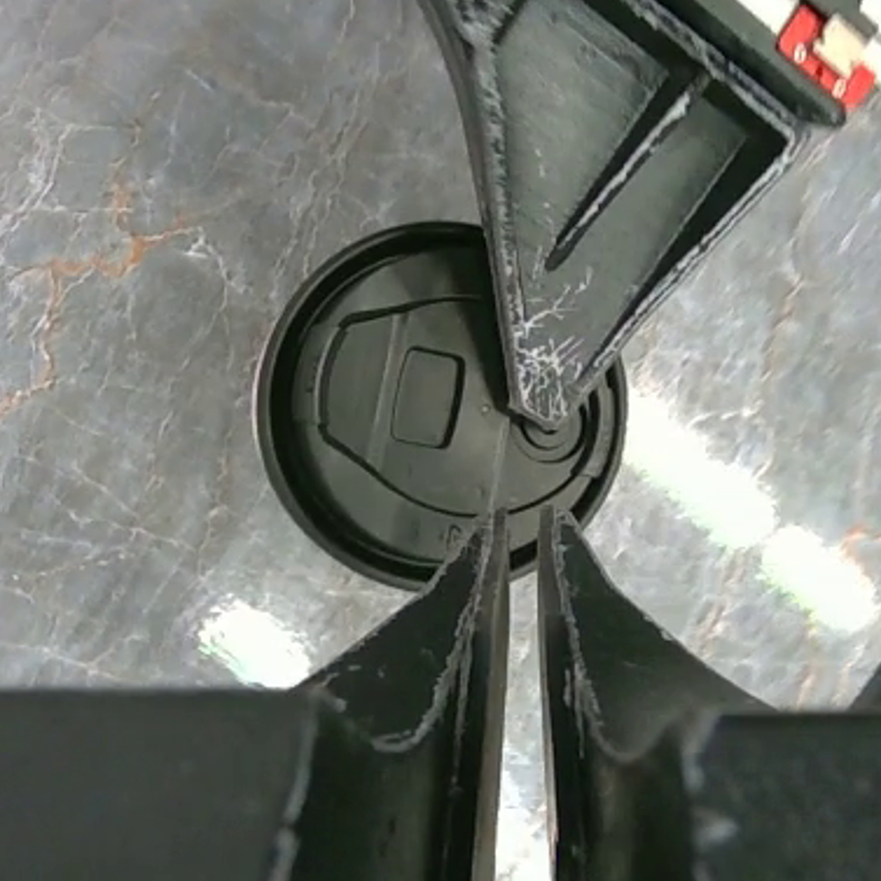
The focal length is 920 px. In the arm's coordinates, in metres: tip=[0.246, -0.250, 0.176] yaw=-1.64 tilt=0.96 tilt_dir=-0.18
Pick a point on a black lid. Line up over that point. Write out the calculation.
Black lid: pixel (382, 417)
Where the gripper would land: (452, 508)
Offset right in the picture ~ -0.024 m
Offset up in the picture ~ 0.022 m
Picture right, in the arm's axes = (cos(yaw), sin(yaw)) = (cos(-1.64), sin(-1.64)) = (-0.069, -0.998)
Picture up, in the arm's axes = (-sin(yaw), cos(yaw)) = (0.998, -0.069)
Move = offset right * picture right + offset up * picture up = -0.024 * (-0.069, -0.998) + 0.022 * (0.998, -0.069) = (0.024, 0.022) m
New position = tip + move = (0.246, -0.250) + (0.024, 0.022) = (0.270, -0.228) m
Length of the move = sqrt(0.024**2 + 0.022**2) = 0.033 m
Lined up to begin with (within 0.02 m)? 0.033 >= 0.02, so no
